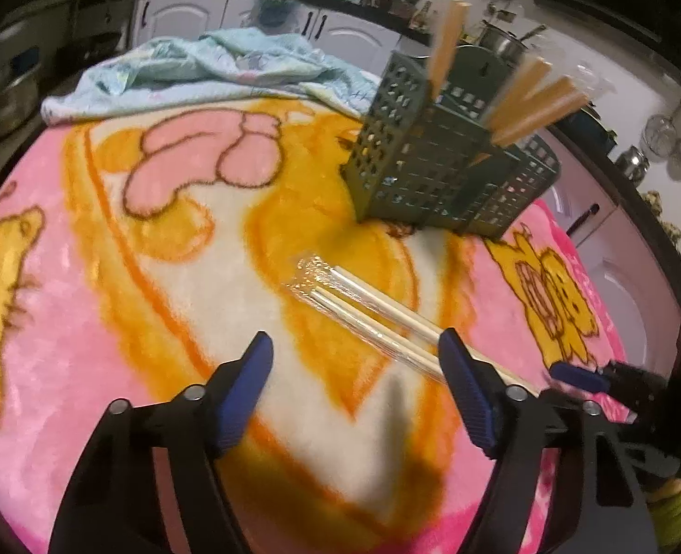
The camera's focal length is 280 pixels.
Prompt: Figure out whether pixel x=347, y=319 or the crumpled light blue cloth located at x=204, y=70 is nearer the camera.
[A] the crumpled light blue cloth located at x=204, y=70
[B] pixel x=347, y=319
Response: [B] pixel x=347, y=319

Prompt: How far away does the dark green slotted caddy located at x=444, y=177 sit from the point where this was shot?
[A] 4 inches
[B] 8 inches
Response: [B] 8 inches

Prompt: Need depth of pixel x=281, y=134 from the camera.
[A] 20 inches
[B] 5 inches
[C] 42 inches
[D] 10 inches
Response: [D] 10 inches

Prompt: Estimate the camera's range to pixel x=481, y=61.
[A] 7 inches
[B] 22 inches
[C] 12 inches
[D] 4 inches
Response: [A] 7 inches

Prompt: Between pixel x=442, y=128 and pixel x=194, y=330, which is nearer the lens?
[A] pixel x=194, y=330
[B] pixel x=442, y=128
Response: [A] pixel x=194, y=330

Prompt: Could you tell me how far apart the dark green slotted caddy located at x=444, y=177 and the crumpled light blue cloth located at x=204, y=70 really are?
[A] 6 inches
[B] 18 inches
[C] 9 inches
[D] 13 inches
Response: [D] 13 inches

